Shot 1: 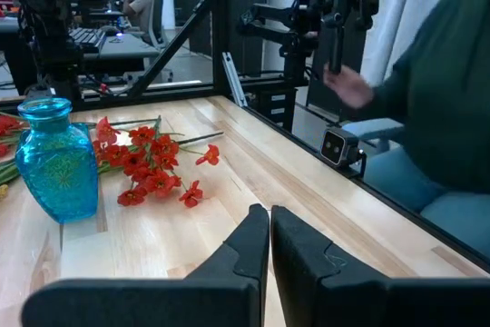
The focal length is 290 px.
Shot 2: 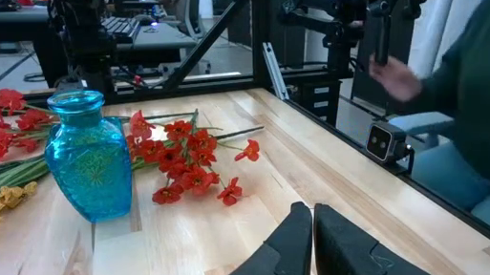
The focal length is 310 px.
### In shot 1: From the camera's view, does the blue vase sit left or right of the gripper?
left

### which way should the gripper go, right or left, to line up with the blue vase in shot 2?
left

